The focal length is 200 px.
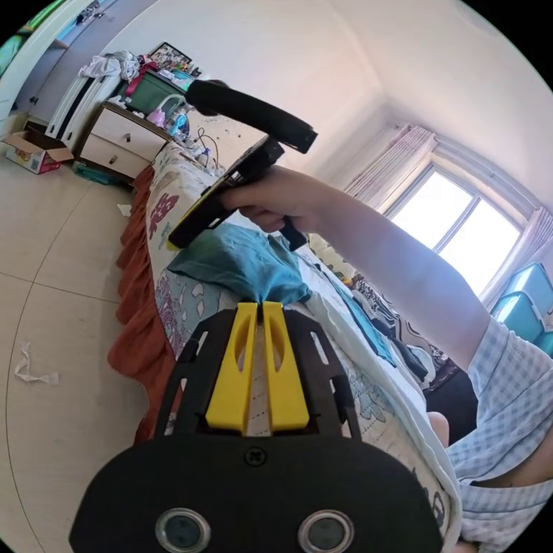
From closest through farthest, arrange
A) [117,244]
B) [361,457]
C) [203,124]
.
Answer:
[361,457], [117,244], [203,124]

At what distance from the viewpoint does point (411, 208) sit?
2120mm

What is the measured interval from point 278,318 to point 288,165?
2.509 m

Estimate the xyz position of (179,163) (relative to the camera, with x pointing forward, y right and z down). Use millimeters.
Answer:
(751, -411, -505)

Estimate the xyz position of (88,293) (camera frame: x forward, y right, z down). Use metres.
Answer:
(0.489, -0.623, 0.037)

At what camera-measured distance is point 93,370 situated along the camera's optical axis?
348 millimetres

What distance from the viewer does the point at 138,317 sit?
36.3 cm

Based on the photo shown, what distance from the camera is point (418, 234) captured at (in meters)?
2.036

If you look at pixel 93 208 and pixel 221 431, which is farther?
pixel 93 208

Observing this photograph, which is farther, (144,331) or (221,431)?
(144,331)

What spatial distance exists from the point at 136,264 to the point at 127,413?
428mm

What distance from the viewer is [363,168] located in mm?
2191

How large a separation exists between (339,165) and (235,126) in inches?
57.29

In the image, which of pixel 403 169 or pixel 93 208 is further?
pixel 403 169

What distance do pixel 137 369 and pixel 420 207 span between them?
287.7cm

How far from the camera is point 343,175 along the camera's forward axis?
93.28 inches

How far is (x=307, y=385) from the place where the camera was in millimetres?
69

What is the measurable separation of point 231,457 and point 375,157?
2.870m

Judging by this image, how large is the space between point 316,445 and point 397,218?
2757 mm

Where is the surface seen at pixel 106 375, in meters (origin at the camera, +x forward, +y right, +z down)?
(0.370, -0.448, 0.252)

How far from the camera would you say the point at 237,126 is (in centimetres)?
164.3

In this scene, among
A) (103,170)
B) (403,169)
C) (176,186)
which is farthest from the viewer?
(403,169)

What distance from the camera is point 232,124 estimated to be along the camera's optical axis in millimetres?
1605
